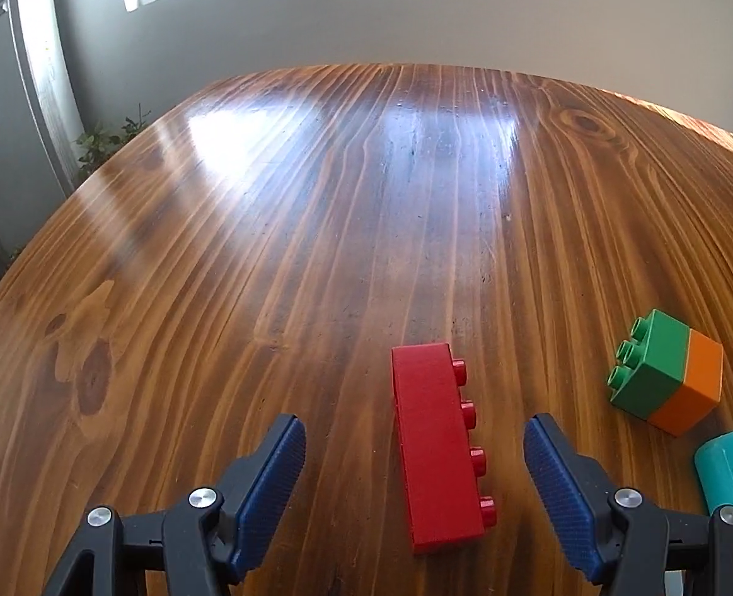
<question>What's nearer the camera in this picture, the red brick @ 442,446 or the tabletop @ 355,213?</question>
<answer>The red brick sits closer.</answer>
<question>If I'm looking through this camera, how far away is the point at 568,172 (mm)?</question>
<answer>About 255 millimetres from the camera.</answer>
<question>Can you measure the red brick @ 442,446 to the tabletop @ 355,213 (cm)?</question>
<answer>Around 15.7 centimetres, point to point.</answer>
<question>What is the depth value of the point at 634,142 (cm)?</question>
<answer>Roughly 30.5 centimetres.</answer>
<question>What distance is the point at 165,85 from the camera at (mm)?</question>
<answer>The camera is 1053 millimetres from the point at 165,85.</answer>
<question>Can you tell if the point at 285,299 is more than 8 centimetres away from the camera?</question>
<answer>yes</answer>
